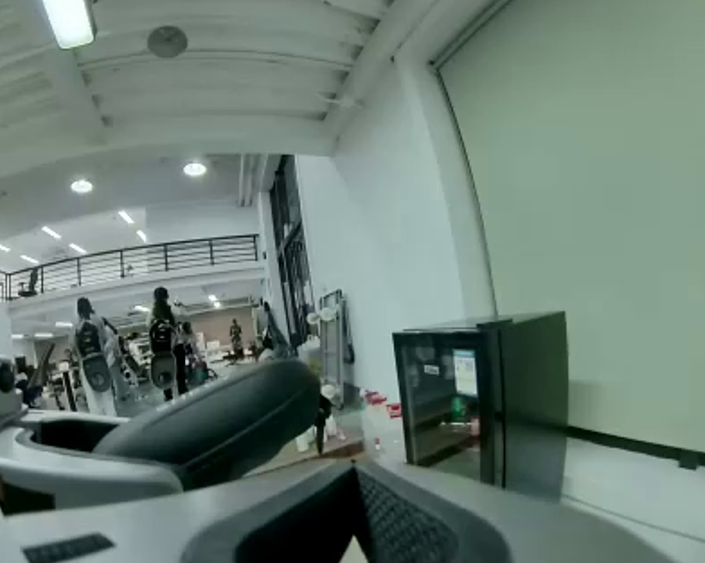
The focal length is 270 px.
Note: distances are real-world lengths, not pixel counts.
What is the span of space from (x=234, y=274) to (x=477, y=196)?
629.3 centimetres

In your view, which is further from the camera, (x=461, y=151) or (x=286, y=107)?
(x=286, y=107)

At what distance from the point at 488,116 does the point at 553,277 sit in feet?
2.918

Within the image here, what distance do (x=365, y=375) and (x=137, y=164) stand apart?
21.943ft

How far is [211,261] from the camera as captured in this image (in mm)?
6380

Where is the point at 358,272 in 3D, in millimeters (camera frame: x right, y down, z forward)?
(53, -76, 2272)

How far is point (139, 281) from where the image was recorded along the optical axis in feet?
18.139

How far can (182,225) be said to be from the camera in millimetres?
6150

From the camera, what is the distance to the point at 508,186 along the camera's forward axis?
48.78 inches

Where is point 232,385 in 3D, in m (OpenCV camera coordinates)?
(-0.072, 0.061, 0.146)

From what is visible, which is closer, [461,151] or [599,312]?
[599,312]

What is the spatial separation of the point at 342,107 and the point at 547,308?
202.1 centimetres

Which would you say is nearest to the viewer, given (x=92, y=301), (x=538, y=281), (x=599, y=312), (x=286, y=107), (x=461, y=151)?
(x=599, y=312)

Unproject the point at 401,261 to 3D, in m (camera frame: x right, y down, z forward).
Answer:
(0.314, -0.129, 1.727)

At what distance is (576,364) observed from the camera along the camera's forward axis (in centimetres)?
95.8

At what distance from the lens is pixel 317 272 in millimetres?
3241

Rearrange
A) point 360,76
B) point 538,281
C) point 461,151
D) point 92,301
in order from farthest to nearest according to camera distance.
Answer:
point 92,301 → point 360,76 → point 461,151 → point 538,281

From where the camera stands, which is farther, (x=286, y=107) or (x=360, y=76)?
(x=286, y=107)

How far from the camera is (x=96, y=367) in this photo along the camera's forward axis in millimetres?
2304

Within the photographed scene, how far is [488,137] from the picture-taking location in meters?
1.299

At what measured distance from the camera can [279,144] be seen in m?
2.283

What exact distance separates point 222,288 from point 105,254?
10.031 feet
